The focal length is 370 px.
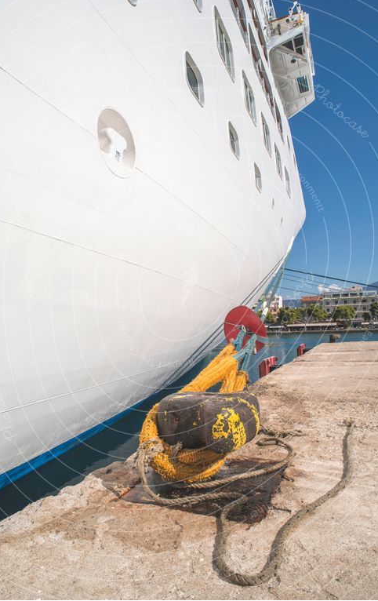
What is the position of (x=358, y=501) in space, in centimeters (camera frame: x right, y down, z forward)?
(120, 143, 260)

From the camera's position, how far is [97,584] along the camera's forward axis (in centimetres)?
190

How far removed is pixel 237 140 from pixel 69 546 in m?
6.71

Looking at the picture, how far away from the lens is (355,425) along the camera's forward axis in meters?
4.52

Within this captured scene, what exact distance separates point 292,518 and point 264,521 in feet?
0.59

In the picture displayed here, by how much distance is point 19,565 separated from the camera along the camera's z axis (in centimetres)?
211

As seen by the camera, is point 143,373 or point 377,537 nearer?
point 377,537

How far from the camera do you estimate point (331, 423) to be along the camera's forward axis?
4.75m

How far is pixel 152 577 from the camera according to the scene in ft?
6.29

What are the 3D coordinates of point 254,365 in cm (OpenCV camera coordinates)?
(335, 332, 1886)

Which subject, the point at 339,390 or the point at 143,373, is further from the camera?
the point at 339,390

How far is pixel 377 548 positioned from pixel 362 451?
5.61ft

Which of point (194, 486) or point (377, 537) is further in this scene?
point (194, 486)

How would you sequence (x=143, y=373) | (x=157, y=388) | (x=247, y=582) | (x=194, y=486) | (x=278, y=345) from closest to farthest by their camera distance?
(x=247, y=582) → (x=194, y=486) → (x=143, y=373) → (x=157, y=388) → (x=278, y=345)

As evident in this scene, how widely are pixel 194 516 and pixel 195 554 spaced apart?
449 millimetres

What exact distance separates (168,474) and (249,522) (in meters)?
0.66

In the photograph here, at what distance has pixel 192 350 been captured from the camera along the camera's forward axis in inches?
252

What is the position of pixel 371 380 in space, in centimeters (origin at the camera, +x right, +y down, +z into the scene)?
(387, 169, 783)

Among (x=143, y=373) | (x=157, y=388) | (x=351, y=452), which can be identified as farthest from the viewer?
(x=157, y=388)

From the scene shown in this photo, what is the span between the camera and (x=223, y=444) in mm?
2405

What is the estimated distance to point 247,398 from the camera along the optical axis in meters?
2.75

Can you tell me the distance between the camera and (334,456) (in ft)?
11.8

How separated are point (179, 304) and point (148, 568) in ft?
10.7
